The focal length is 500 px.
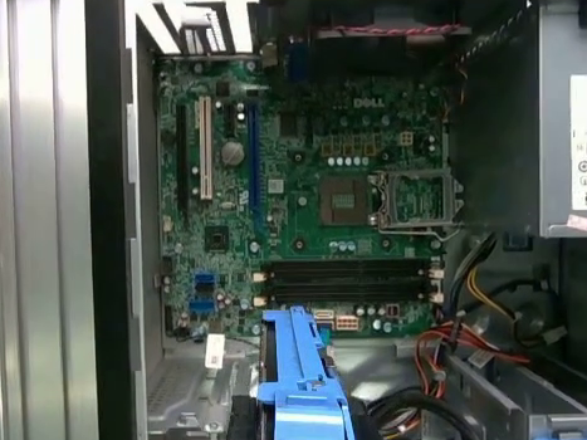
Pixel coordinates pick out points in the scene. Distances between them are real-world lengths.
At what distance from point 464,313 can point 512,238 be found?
0.264 ft

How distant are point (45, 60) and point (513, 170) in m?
0.399

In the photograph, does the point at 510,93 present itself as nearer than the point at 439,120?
Yes

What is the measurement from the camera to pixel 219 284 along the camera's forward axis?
43.1cm

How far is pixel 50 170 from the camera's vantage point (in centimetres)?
44.1

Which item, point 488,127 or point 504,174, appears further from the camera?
point 488,127

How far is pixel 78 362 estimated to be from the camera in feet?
1.469

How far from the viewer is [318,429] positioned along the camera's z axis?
0.121 metres

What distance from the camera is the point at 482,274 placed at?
0.452 metres

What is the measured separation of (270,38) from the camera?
0.388 m

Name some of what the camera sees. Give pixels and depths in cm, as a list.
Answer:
- blue rail (304, 409): 13.1 cm
- motherboard (317, 208): 43.4 cm

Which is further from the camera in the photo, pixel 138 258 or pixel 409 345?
pixel 409 345

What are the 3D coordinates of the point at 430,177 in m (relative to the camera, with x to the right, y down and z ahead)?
(0.117, -0.036, 0.434)

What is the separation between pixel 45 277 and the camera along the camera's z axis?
1.457 feet

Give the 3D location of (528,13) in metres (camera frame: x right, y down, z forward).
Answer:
(0.141, -0.124, 0.305)

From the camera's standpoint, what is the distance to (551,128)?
0.297 meters

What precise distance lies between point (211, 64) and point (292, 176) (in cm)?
11.9

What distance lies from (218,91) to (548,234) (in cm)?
27.5
